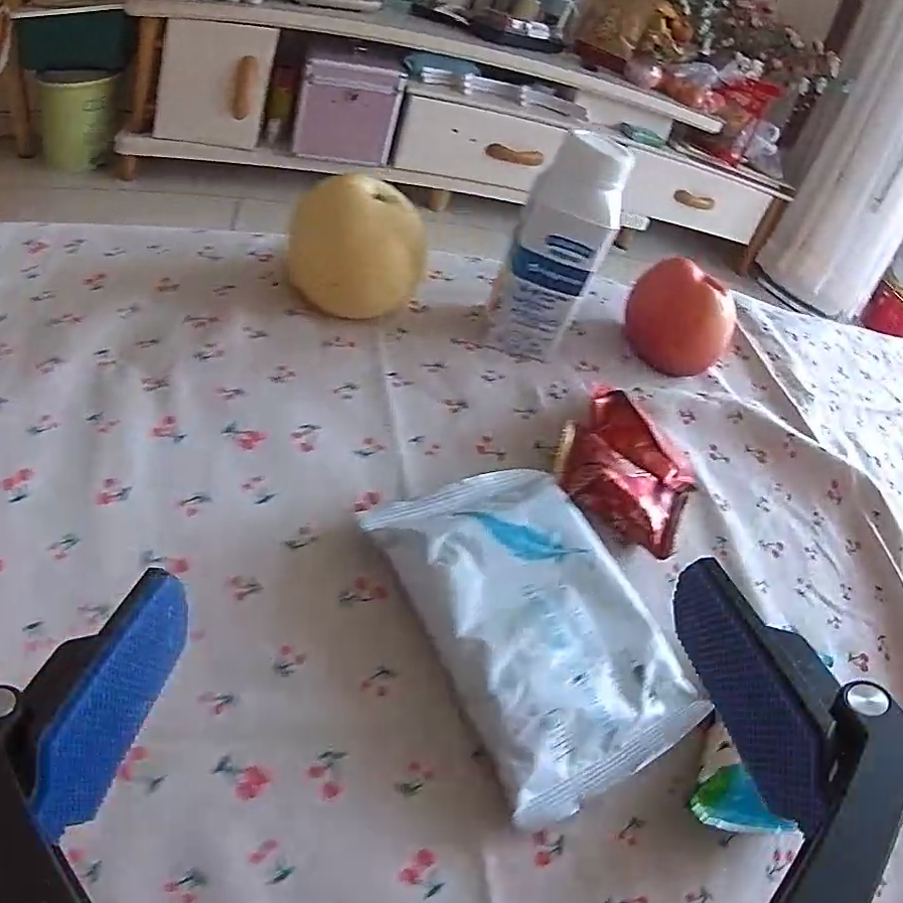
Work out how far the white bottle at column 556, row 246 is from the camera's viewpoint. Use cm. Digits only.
32.1
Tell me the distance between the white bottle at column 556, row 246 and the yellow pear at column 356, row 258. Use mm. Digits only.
107
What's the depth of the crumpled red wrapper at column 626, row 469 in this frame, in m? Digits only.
0.273
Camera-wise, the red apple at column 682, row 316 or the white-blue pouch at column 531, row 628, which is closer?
white-blue pouch
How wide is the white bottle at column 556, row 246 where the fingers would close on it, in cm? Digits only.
5.0
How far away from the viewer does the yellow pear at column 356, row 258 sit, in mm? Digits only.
318
